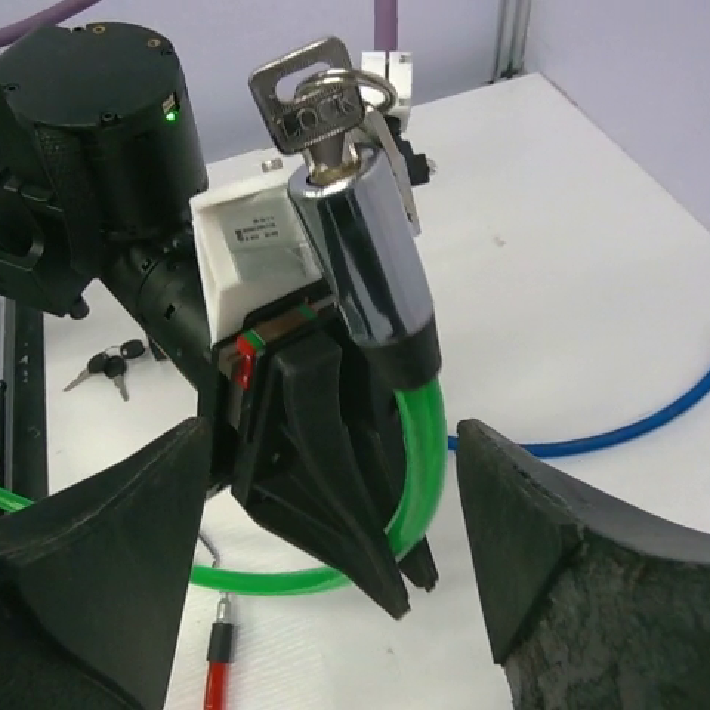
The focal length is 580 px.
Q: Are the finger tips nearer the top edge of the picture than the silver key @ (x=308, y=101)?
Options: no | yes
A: no
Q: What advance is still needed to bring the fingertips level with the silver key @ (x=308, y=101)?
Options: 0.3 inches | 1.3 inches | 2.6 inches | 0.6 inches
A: 1.3 inches
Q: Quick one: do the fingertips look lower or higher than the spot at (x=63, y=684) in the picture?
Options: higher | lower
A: higher
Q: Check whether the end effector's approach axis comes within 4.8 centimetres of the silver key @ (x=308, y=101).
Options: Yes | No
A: No
